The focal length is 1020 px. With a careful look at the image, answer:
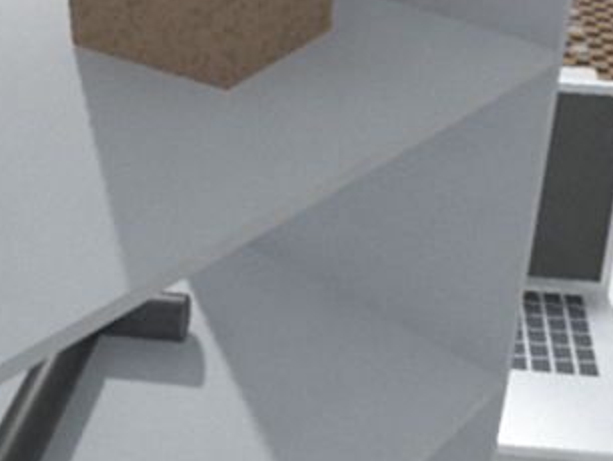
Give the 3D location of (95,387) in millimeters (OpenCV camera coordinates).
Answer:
(-109, 81, 531)

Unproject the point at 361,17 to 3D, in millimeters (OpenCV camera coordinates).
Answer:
(26, -100, 473)

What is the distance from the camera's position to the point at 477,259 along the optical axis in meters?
0.523

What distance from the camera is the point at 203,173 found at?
34.4 cm

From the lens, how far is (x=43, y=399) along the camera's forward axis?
48.7 centimetres

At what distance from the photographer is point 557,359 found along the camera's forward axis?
84.2 centimetres

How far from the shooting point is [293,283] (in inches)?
24.15

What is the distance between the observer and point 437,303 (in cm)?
55.5

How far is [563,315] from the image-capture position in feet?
2.922

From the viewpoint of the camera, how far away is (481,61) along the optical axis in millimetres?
433

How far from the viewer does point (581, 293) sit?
921mm
